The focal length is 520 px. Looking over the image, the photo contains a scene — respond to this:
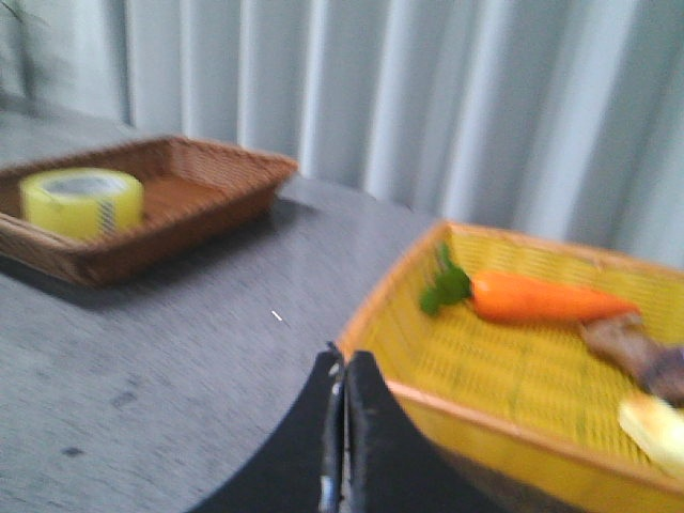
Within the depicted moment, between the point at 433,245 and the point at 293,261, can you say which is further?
the point at 293,261

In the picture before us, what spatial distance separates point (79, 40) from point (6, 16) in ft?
0.724

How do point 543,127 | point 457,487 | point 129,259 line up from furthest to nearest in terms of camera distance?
point 543,127 → point 129,259 → point 457,487

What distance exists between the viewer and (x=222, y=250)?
0.580 m

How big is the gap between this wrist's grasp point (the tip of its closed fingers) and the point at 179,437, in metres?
0.256

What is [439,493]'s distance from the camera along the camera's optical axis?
6.5cm

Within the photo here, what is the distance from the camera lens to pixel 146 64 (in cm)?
98.5

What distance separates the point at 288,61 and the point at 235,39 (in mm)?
110

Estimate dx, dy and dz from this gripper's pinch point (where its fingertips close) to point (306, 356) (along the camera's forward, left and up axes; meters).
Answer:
(0.302, 0.033, -0.057)

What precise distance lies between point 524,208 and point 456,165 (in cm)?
11.7

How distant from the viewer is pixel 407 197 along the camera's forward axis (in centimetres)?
82.4

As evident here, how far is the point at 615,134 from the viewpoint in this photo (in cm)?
62.6

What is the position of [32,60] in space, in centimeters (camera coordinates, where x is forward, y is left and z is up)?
(118.7, 70.6, 41.6)

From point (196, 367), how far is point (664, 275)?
40.3 centimetres

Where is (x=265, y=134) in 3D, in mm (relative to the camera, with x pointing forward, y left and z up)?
(903, 139, 192)

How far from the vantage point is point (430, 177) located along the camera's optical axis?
0.795 m

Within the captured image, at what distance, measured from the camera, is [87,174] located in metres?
0.591

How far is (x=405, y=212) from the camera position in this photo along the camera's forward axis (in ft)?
2.441

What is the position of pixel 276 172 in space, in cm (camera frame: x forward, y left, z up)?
(65.2, 8.7, 9.1)

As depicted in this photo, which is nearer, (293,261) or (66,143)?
(293,261)

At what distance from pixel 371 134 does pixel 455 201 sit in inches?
6.75

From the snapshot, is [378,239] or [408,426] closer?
[408,426]

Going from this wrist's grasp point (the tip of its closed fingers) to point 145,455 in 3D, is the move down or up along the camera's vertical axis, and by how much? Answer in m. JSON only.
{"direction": "down", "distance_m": 0.095}

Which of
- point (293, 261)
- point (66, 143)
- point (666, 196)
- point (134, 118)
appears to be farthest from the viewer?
point (134, 118)

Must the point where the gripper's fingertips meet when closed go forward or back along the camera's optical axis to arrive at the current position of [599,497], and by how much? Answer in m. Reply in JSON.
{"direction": "forward", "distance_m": 0.151}

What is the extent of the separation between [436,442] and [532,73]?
53.1 centimetres

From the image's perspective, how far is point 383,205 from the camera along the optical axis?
2.493ft
